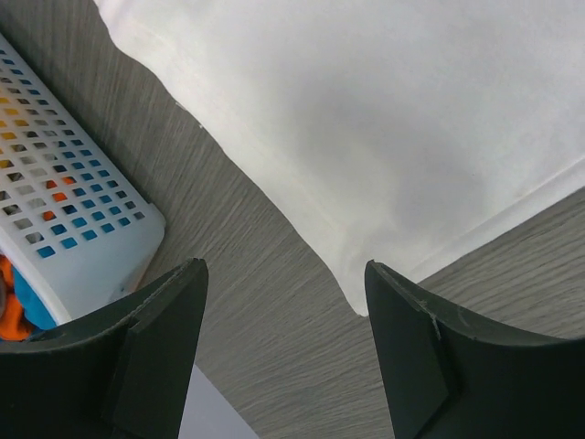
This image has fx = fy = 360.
**To place the white cloth near [407, 128] at the white slatted plastic basket near [82, 237], which direction across the image would it travel, left or right?
A: left
B: right**
A

**What vertical direction in the picture is the white cloth near [407, 128] from the white slatted plastic basket near [82, 237], up or down?
A: up
B: down**
A

